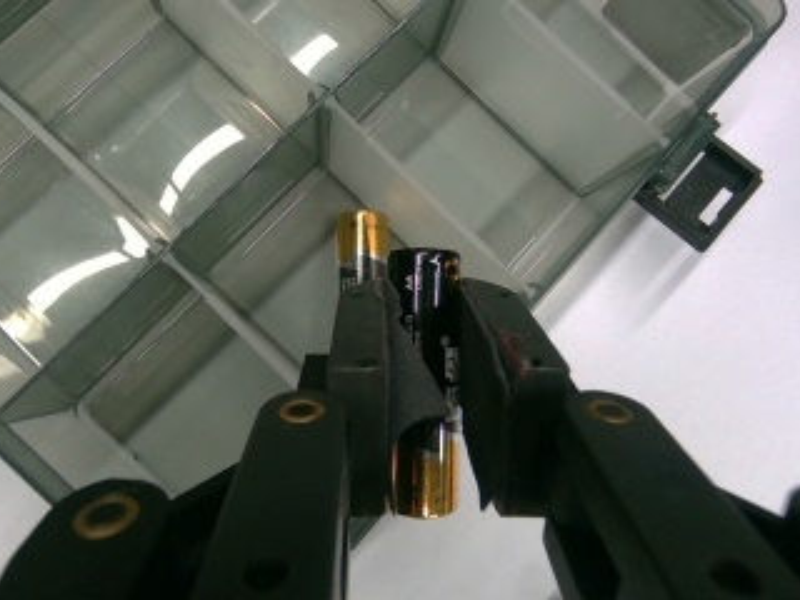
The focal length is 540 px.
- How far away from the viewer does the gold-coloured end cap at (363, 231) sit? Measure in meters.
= 0.143
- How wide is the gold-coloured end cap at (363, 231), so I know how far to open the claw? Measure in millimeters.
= 13
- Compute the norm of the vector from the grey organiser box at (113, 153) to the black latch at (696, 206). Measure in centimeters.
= 15.8
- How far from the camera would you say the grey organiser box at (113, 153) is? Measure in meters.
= 0.151
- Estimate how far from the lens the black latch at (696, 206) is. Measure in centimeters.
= 14.2
